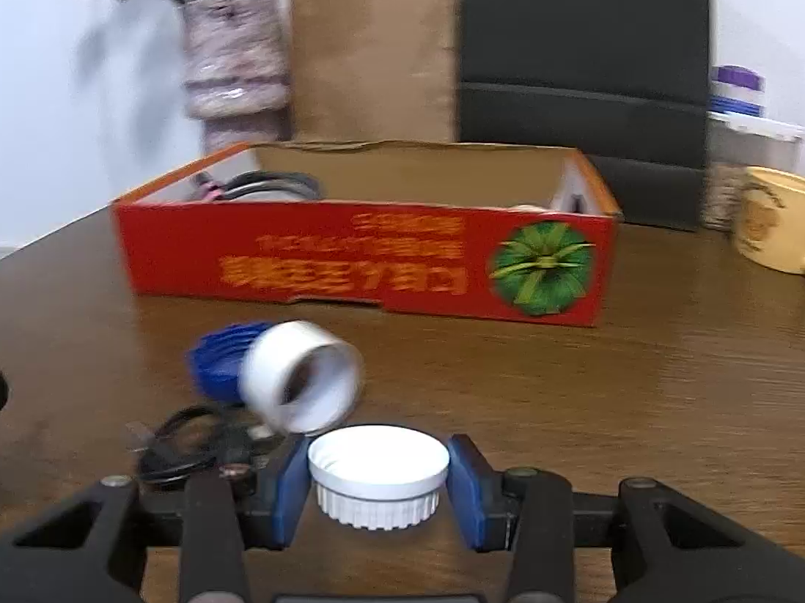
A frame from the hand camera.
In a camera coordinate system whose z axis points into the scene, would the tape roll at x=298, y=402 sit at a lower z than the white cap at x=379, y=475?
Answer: No
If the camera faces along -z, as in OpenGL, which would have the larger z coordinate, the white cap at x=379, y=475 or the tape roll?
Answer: The white cap
